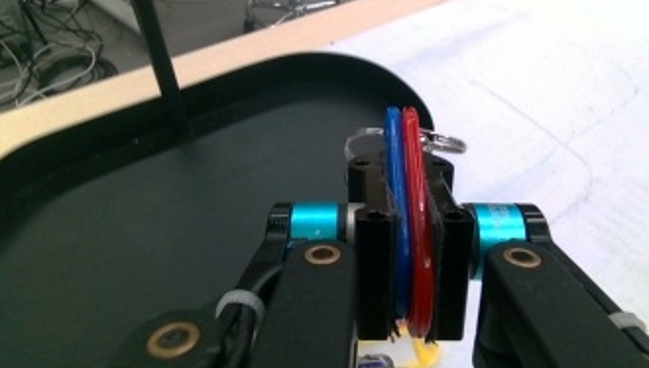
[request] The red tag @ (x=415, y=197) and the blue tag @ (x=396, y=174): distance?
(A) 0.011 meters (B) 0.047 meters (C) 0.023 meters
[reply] A
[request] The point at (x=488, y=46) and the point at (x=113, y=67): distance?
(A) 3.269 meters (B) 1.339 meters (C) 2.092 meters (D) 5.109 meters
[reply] B
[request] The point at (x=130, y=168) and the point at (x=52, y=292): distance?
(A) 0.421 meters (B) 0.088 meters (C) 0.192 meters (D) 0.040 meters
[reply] B
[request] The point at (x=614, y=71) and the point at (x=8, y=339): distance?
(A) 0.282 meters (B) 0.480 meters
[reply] B
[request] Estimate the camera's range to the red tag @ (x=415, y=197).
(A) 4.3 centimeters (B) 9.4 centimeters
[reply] B
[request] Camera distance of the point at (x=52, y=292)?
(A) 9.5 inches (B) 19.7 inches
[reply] A
